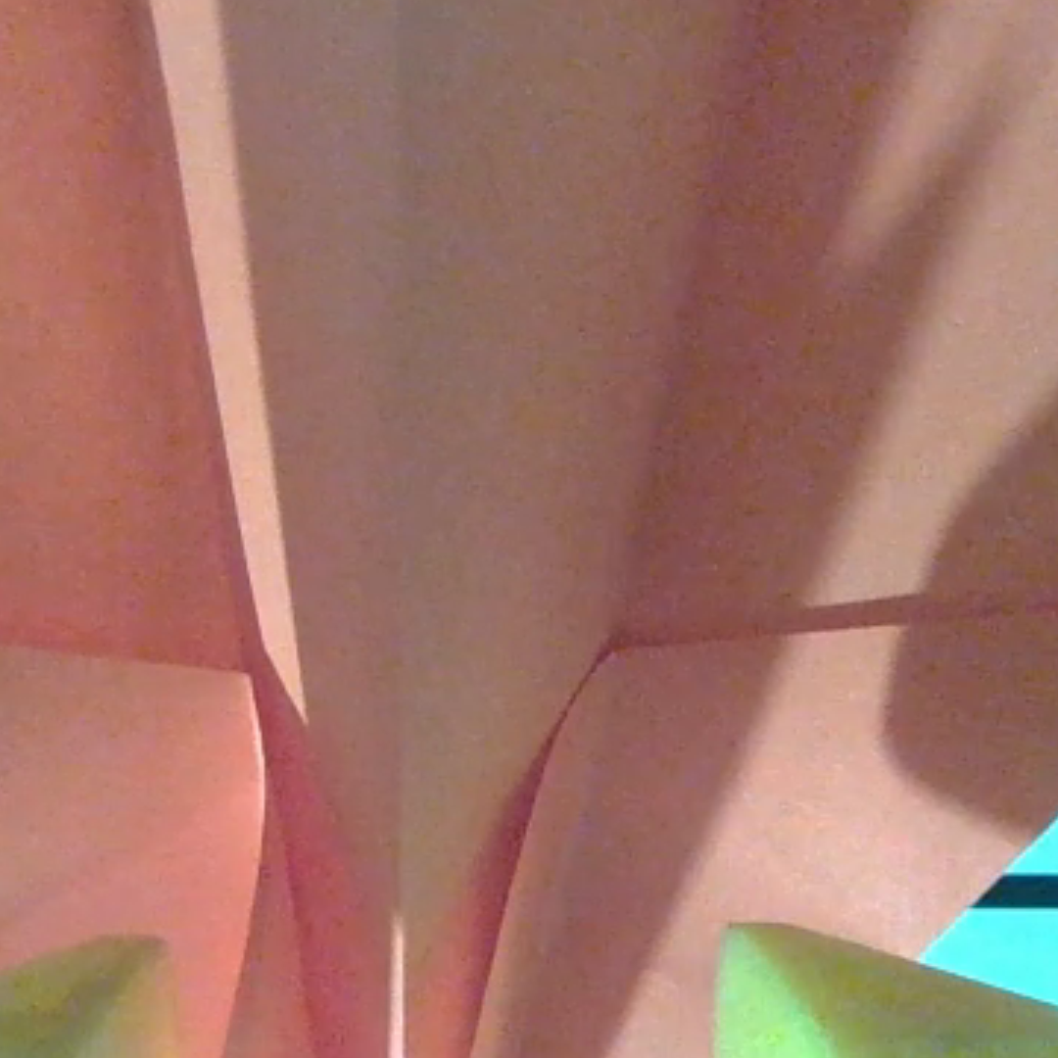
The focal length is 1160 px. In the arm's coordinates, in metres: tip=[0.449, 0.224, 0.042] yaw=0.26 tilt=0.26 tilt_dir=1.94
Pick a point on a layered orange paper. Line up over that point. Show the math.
Layered orange paper: at (404, 433)
Spot straight below the gripper: (440, 939)
Error right in the picture ≈ -0.002 m
Error up in the picture ≈ 0.044 m
Picture right, in the arm's axes = (cos(yaw), sin(yaw)) = (cos(0.26), sin(0.26)) = (0.966, 0.257)
Picture up, in the arm's axes = (-sin(yaw), cos(yaw)) = (-0.257, 0.966)
Move = error right × picture right + error up × picture up = -0.002 × (0.966, 0.257) + 0.044 × (-0.257, 0.966) = (-0.013, 0.042) m
Goal = tip + move = (0.449, 0.224) + (-0.013, 0.042) = (0.436, 0.266) m
Length of the move = √((-0.013)² + 0.042²) = 0.044 m
Lined up before the move (within 0.02 m)? 0.044 ≥ 0.02, so no
